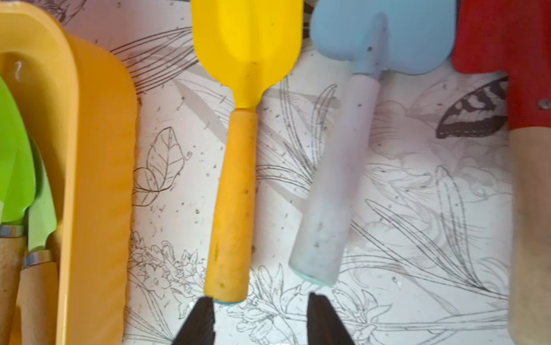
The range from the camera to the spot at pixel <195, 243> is 0.21 m.
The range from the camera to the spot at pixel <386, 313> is 0.19 m.
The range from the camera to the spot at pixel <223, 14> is 0.18 m.
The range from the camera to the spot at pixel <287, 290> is 0.20 m.
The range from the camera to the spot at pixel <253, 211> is 0.18 m.
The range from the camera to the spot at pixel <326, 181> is 0.16 m.
